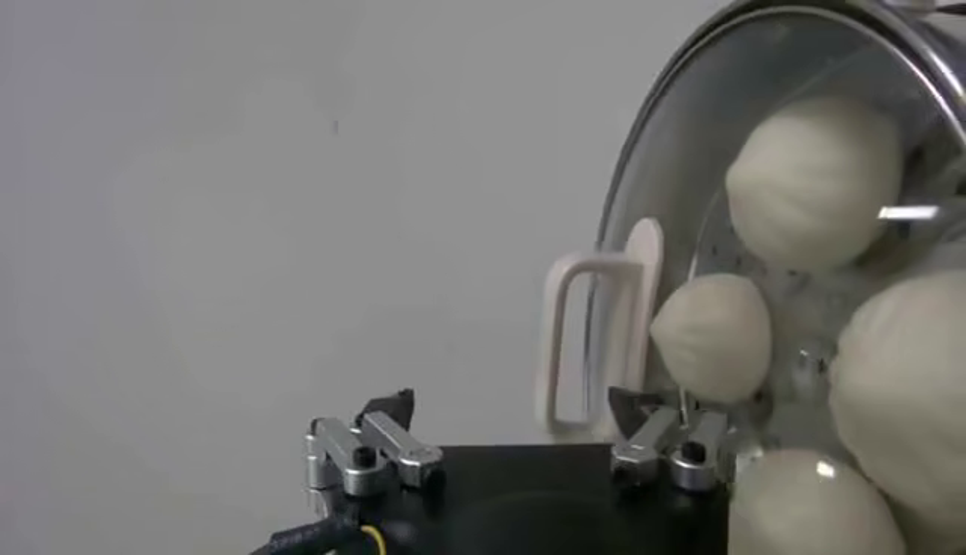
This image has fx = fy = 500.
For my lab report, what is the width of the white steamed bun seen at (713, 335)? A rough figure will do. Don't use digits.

Six centimetres

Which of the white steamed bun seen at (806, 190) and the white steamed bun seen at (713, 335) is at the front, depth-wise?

The white steamed bun seen at (806, 190)

